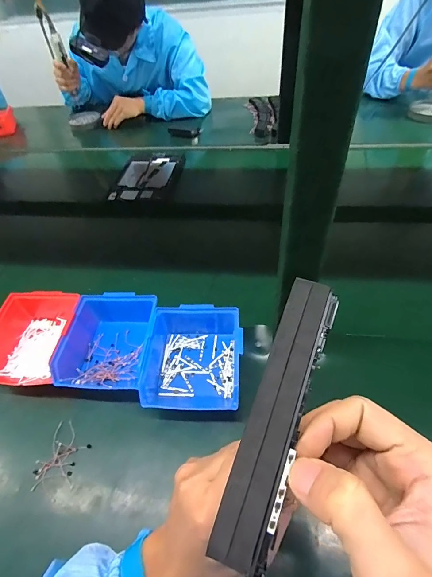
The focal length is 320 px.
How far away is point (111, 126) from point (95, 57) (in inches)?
8.65

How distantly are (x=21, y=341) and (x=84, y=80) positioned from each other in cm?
107.5

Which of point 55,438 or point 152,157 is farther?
point 152,157

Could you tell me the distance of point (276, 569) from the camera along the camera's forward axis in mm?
329

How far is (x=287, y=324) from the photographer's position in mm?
188

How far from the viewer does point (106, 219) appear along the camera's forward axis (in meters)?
0.80

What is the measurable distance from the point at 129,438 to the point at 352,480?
0.34 metres

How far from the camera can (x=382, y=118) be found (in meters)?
1.15

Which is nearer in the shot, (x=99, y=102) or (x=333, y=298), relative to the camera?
(x=333, y=298)

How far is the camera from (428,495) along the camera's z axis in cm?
14.7

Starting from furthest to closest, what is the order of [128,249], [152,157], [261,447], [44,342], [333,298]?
[152,157], [128,249], [44,342], [333,298], [261,447]

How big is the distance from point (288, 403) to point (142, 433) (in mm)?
305

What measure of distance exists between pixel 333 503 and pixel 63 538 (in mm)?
354

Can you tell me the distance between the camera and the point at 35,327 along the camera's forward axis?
1.779ft

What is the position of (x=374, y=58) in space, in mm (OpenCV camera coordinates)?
(543, -789, 1114)

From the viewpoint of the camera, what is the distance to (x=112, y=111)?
3.519 ft

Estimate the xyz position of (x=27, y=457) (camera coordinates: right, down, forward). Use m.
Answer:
(-0.235, 0.210, 0.405)

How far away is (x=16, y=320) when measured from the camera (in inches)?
20.24

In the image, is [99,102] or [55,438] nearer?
[55,438]

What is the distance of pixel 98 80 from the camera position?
1188 mm

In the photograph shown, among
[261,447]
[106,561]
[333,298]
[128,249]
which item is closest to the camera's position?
[261,447]

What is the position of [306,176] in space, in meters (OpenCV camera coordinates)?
(0.076, -0.095, 0.276)

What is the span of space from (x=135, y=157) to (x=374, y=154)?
878mm
